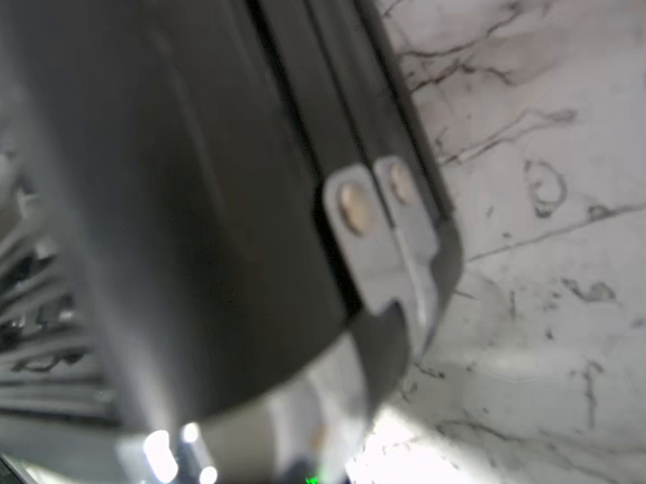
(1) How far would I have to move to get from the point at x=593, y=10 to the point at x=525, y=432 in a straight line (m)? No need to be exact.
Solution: 0.08 meters
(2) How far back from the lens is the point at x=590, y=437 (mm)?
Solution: 81 millimeters
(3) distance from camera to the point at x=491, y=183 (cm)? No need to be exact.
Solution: 8 centimeters
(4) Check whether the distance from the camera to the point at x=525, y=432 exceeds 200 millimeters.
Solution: no
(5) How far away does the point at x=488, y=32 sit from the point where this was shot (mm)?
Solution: 68 millimeters
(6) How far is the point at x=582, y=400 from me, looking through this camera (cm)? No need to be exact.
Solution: 8 centimeters
